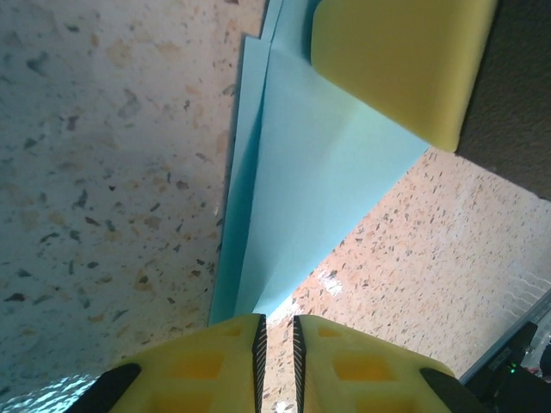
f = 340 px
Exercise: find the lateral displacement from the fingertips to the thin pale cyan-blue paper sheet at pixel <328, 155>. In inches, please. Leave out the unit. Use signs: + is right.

0.5

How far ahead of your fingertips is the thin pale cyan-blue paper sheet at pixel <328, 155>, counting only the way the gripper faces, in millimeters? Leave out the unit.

27

